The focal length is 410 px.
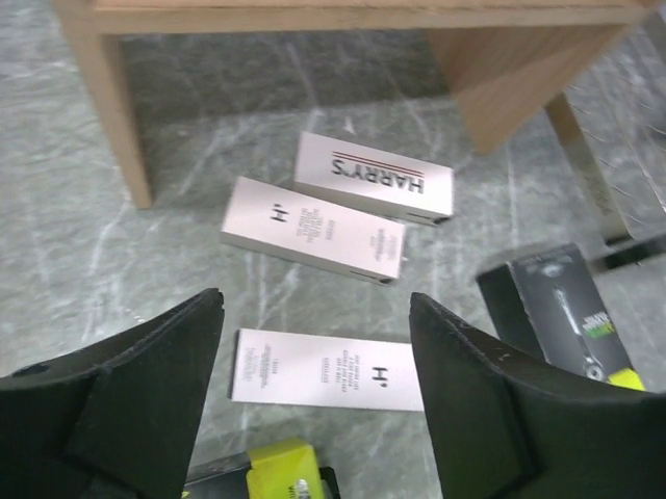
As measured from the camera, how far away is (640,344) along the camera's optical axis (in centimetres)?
47.6

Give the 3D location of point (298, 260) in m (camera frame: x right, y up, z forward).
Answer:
(-0.031, -0.008, 0.384)

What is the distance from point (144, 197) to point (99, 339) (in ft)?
0.40

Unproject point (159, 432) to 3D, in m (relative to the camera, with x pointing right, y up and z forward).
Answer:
(-0.042, -0.044, 0.098)

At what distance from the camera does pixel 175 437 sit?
0.11m

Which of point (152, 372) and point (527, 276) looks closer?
point (152, 372)

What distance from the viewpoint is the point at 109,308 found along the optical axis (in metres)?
0.34

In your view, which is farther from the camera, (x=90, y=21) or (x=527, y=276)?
(x=527, y=276)

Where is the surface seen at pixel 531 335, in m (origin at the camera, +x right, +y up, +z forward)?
(0.189, -0.079, 0.384)

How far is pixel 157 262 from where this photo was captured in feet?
1.18

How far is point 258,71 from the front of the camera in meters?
0.45

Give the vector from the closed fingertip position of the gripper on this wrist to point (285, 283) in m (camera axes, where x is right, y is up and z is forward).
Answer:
(-0.037, -0.012, 0.235)

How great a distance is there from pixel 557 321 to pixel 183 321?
38.1 centimetres

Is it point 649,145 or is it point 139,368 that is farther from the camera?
point 649,145

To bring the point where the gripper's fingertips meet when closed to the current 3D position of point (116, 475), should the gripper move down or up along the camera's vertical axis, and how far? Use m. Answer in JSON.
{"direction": "down", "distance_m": 0.026}

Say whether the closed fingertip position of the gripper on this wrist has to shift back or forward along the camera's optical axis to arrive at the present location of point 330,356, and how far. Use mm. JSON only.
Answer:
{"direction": "forward", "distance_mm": 190}

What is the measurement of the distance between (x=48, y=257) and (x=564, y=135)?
54.0 cm

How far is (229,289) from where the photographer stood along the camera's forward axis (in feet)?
1.21

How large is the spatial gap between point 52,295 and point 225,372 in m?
0.15

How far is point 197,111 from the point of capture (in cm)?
41.4

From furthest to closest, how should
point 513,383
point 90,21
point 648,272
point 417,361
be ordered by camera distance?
point 648,272
point 90,21
point 417,361
point 513,383

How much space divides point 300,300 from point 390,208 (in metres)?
0.13

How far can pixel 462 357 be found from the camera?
0.295 ft

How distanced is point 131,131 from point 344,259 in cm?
19.8

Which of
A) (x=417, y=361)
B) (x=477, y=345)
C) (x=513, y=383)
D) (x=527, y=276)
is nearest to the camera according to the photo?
(x=513, y=383)

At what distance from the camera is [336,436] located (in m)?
0.35

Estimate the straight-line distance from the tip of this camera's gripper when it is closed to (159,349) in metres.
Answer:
0.06
